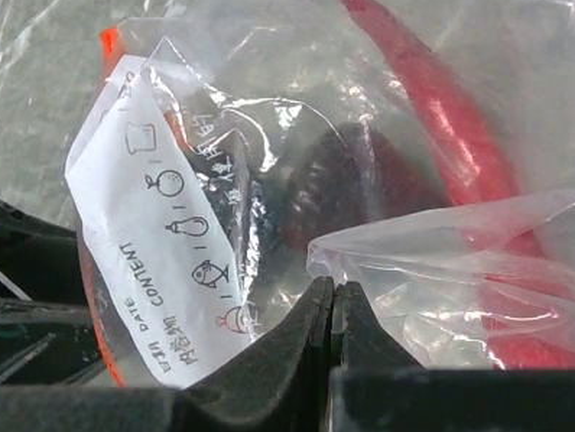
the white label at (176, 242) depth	182 millimetres
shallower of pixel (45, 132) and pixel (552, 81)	pixel (552, 81)
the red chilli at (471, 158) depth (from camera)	184 millimetres
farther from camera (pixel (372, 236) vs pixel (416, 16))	pixel (416, 16)
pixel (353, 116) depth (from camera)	210 millimetres
